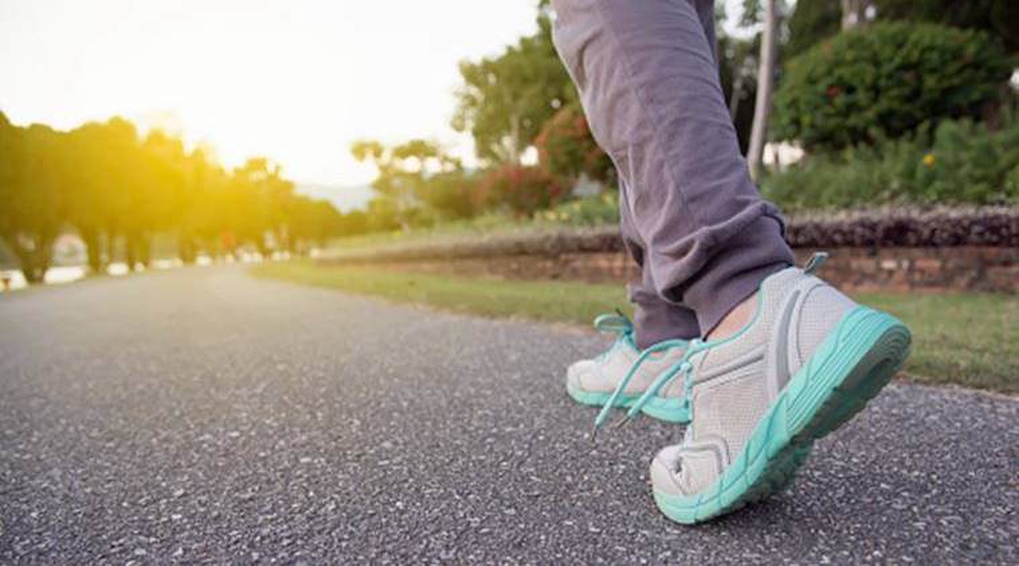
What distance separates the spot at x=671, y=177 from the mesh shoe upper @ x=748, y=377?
0.180 m.

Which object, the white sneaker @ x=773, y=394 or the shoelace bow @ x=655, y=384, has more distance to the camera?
The shoelace bow.

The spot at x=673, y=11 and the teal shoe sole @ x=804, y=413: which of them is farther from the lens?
The spot at x=673, y=11.

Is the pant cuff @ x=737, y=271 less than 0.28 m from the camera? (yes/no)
No.

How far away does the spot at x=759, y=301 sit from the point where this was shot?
0.577 m.

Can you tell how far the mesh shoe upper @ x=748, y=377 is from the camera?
0.566 m.

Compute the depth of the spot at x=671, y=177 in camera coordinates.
0.598 m.

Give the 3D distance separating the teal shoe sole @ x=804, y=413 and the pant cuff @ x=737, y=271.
0.135 m.

